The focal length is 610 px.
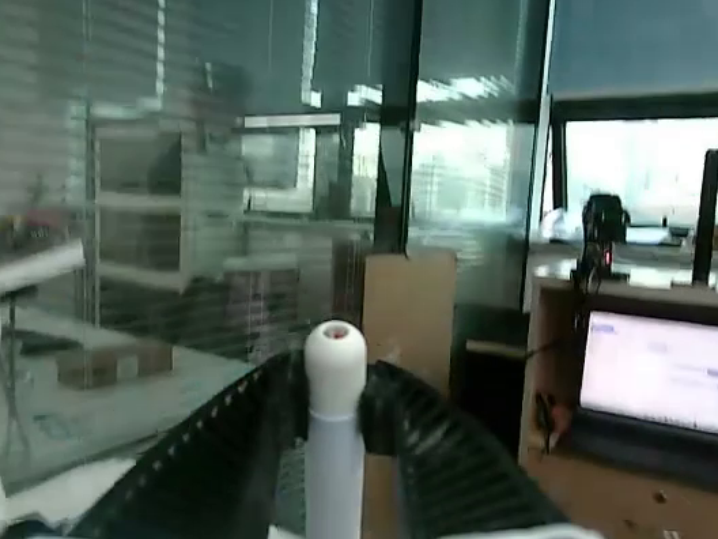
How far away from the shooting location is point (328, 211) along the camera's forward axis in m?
1.237

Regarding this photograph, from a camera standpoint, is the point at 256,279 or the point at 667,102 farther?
the point at 667,102

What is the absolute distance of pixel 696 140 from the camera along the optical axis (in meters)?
2.029

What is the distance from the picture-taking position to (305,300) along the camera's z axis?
3.951 ft

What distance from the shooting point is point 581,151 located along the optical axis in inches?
87.61

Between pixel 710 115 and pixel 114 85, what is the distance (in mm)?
1901

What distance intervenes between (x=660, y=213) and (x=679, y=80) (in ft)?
1.446

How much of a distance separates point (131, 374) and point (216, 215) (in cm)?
28.3

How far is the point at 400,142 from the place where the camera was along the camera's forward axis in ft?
4.713

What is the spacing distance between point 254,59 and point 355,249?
0.452 metres

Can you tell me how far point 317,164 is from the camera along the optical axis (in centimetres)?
120.0

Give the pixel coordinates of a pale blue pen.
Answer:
[333,430]

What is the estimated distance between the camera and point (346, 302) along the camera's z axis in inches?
51.59

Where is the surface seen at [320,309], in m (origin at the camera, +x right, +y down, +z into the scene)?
(-0.079, 0.082, 1.242)

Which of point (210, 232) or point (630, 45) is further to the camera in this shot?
point (630, 45)

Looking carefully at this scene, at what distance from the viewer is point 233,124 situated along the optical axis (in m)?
1.013

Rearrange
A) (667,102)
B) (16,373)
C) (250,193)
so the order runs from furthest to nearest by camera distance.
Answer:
(667,102) → (250,193) → (16,373)

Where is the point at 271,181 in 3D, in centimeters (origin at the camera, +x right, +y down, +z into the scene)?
(-15.7, -15.7, 110.3)
